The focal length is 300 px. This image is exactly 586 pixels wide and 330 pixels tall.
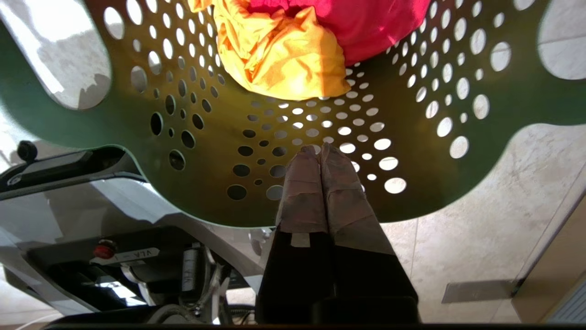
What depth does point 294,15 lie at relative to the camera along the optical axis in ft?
1.130

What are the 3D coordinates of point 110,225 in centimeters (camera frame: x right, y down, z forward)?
(-26.0, 8.3, 40.9)

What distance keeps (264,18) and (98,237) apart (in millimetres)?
384

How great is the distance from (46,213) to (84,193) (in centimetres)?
8.1

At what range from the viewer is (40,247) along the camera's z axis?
0.444 m

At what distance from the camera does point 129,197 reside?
371mm

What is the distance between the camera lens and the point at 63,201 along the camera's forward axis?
38.2cm

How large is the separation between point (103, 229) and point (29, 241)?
0.426 ft

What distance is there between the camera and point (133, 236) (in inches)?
16.63

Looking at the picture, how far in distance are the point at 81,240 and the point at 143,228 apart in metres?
0.110

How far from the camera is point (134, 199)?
1.222 ft

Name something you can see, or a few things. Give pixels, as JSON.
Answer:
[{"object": "perforated basket wall", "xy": [206, 114]}, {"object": "yellow-orange garment", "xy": [279, 55]}]

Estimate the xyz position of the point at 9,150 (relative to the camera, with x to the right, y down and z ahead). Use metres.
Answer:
(-0.573, -0.031, 0.580)

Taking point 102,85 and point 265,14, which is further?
point 102,85

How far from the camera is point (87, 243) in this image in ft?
1.432

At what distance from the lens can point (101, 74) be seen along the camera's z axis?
1.598ft
